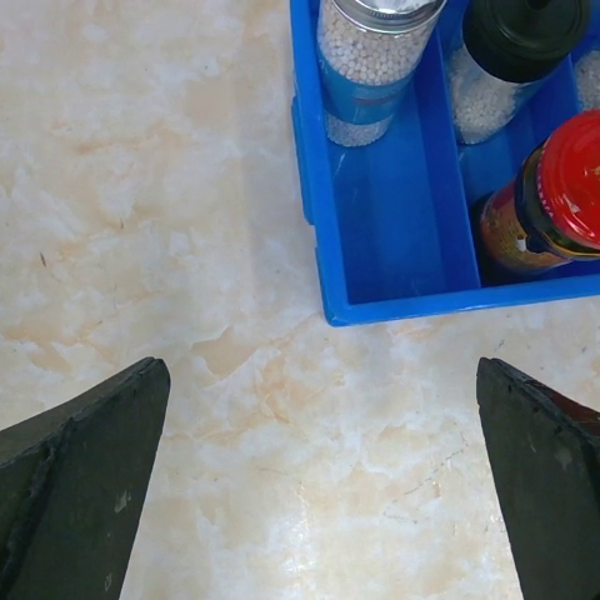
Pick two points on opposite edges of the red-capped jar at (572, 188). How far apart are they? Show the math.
True size ≈ 6.2 cm
Edges: (557, 130), (592, 259)
Apparent size = sqrt((592 - 557)^2 + (259 - 130)^2) = 134 px
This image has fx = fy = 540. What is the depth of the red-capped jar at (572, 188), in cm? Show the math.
Depth = focal length * true size / apparent size = 540 * 6.2 / 134 = 25.0 cm
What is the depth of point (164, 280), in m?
0.362
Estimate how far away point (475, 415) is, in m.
0.369
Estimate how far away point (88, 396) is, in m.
0.110
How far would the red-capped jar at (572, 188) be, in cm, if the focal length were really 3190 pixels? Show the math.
Depth = focal length * true size / apparent size = 3190 * 6.2 / 134 = 147.6 cm
